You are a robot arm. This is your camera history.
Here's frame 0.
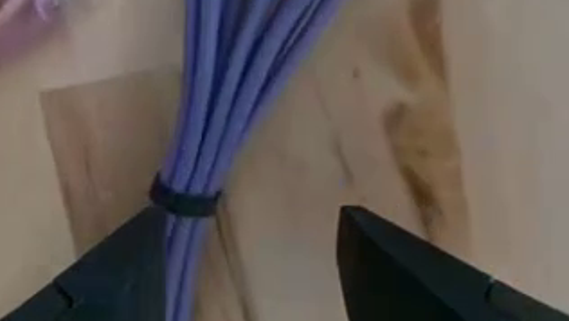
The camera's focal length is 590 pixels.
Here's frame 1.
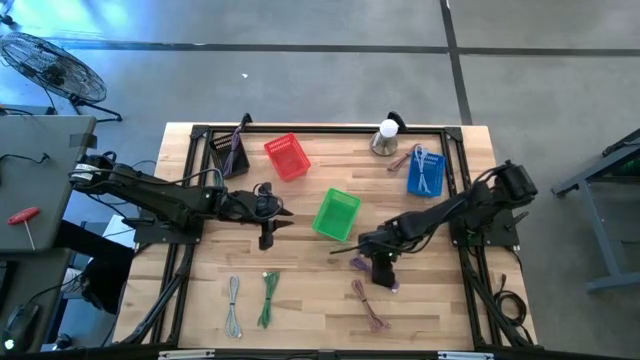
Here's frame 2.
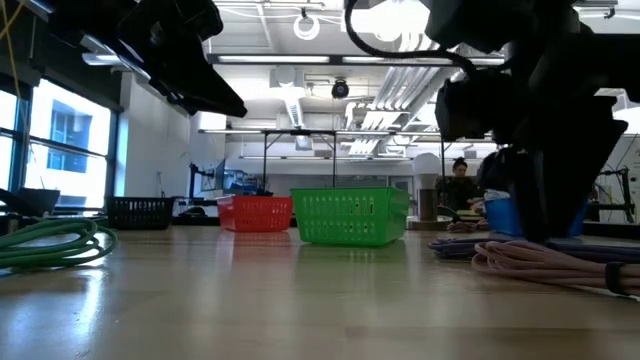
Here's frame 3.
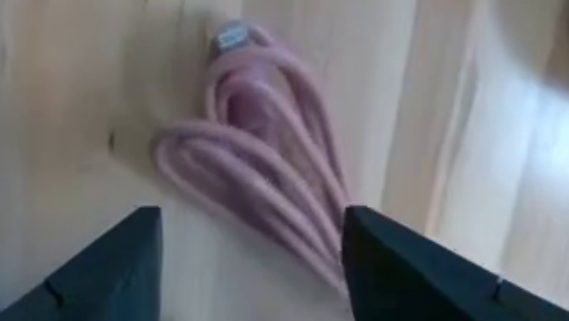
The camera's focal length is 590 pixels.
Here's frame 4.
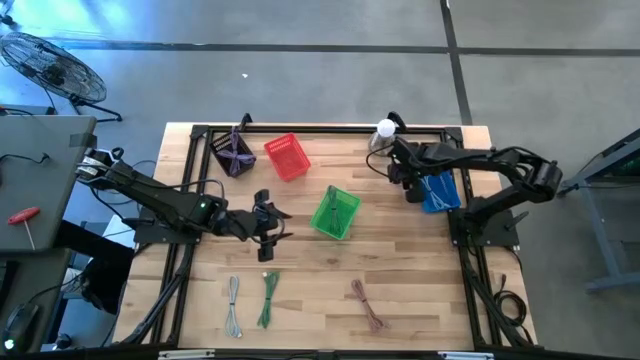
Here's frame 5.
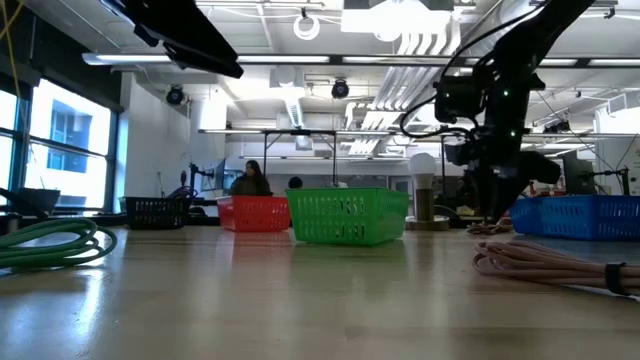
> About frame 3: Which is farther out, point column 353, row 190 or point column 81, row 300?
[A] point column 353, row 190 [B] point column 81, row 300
A
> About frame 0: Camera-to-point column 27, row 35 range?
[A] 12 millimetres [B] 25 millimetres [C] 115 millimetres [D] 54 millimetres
C
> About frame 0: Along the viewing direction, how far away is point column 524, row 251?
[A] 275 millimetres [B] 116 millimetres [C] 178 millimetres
B
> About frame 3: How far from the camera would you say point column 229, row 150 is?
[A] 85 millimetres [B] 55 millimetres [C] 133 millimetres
C
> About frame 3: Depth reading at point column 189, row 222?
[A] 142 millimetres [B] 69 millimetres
A
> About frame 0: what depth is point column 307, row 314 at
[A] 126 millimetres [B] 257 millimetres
A
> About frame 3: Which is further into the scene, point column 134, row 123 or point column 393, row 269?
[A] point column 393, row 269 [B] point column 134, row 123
B
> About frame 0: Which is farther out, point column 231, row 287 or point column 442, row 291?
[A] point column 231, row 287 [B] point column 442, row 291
A
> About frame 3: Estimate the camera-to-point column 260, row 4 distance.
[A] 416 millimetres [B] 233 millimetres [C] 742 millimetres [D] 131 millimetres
D
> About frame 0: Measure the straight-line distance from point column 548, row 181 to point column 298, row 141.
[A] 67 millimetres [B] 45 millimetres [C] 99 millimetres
B
